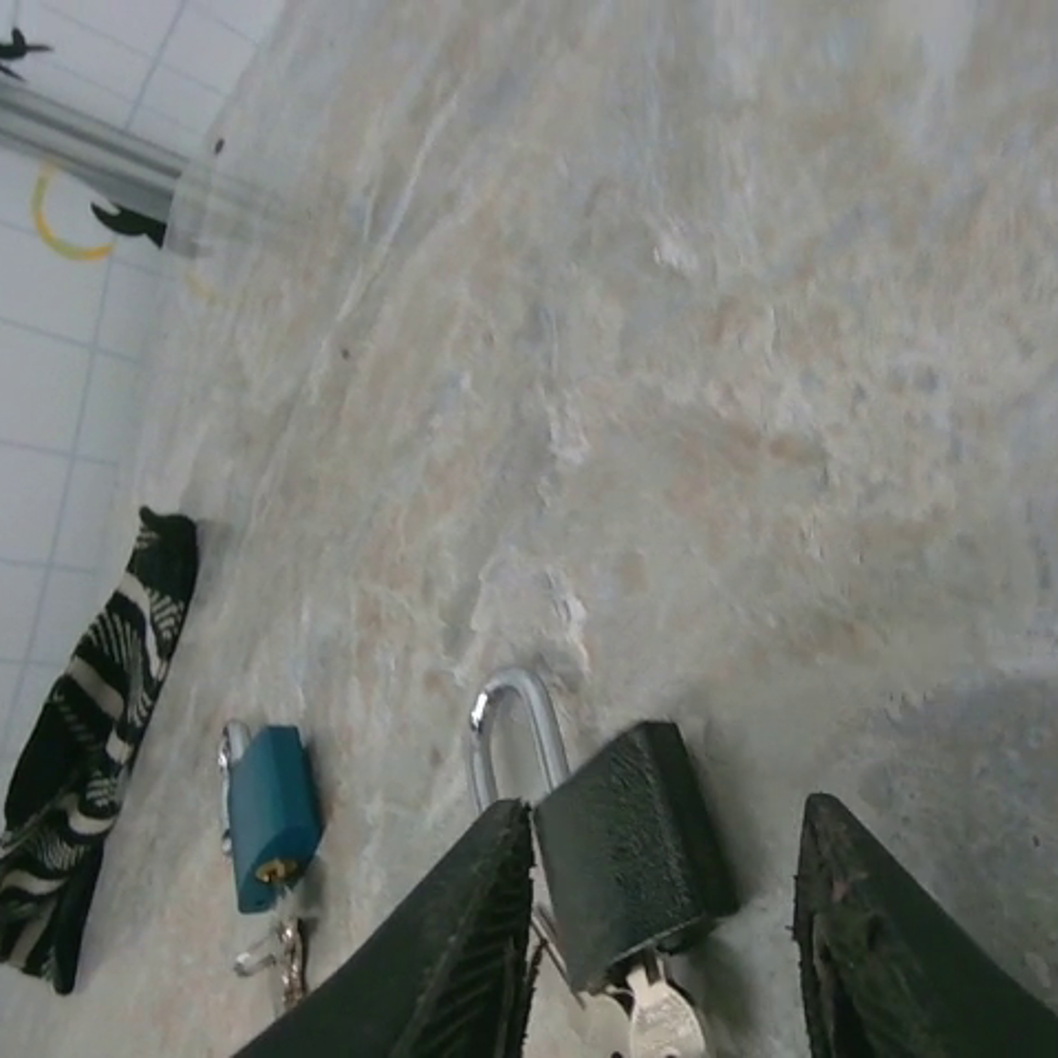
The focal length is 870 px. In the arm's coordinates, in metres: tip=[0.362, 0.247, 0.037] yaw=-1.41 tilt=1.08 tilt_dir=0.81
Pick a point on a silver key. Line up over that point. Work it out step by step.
Silver key: at (646, 1019)
Where the gripper would land: (811, 841)
Error right in the image ≈ -0.025 m
Error up in the image ≈ -0.023 m
Image right, in the arm's axes = (cos(yaw), sin(yaw)) = (cos(-1.41), sin(-1.41)) = (0.160, -0.987)
Image up, in the arm's axes = (-sin(yaw), cos(yaw)) = (0.987, 0.160)
Move = error right × image right + error up × image up = -0.025 × (0.160, -0.987) + (-0.023) × (0.987, 0.160) = (-0.027, 0.021) m
Target = tip + move = (0.362, 0.247) + (-0.027, 0.021) = (0.335, 0.268) m
Distance to move = √((-0.027)² + 0.021²) = 0.034 m
Already lined up (within 0.02 m)? 0.034 ≥ 0.02, so no
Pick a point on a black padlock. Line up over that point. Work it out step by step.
Black padlock: at (635, 847)
Where the gripper would land: (811, 841)
Error right in the image ≈ -0.022 m
Error up in the image ≈ 0.000 m
Image right, in the arm's axes = (cos(yaw), sin(yaw)) = (cos(-1.41), sin(-1.41)) = (0.160, -0.987)
Image up, in the arm's axes = (-sin(yaw), cos(yaw)) = (0.987, 0.160)
Move = error right × image right + error up × image up = -0.022 × (0.160, -0.987) + 0.000 × (0.987, 0.160) = (-0.004, 0.022) m
Target = tip + move = (0.362, 0.247) + (-0.004, 0.022) = (0.358, 0.269) m
Distance to move = √((-0.004)² + 0.022²) = 0.022 m
Already lined up (within 0.02 m)? 0.022 ≥ 0.02, so no
